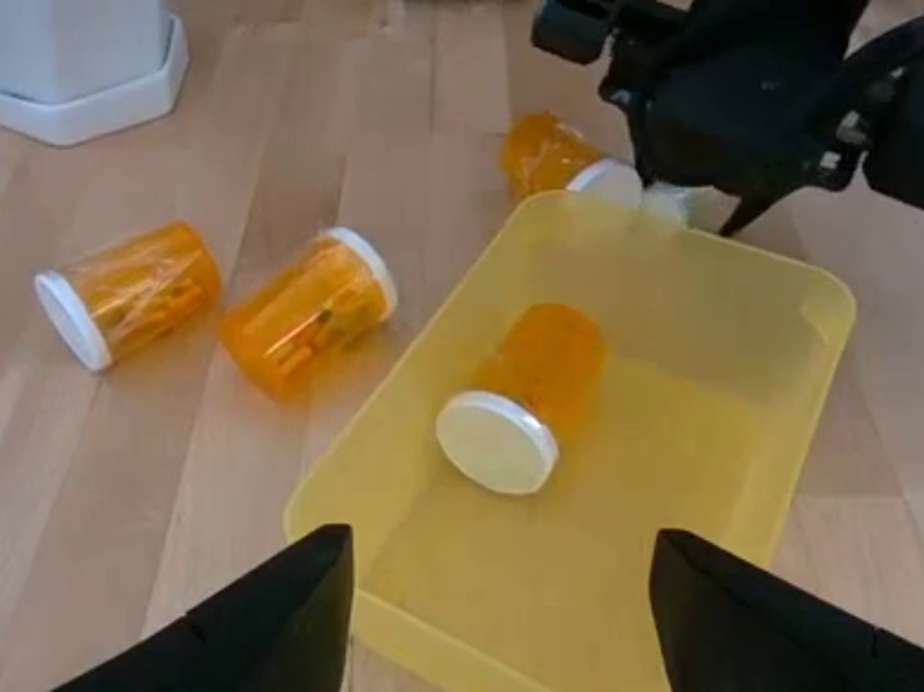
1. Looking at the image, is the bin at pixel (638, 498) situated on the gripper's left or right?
right
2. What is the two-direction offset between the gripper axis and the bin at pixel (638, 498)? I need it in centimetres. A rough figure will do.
7 cm to the right and 7 cm down
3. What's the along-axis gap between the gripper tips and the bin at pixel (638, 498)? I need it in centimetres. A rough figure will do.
around 17 cm
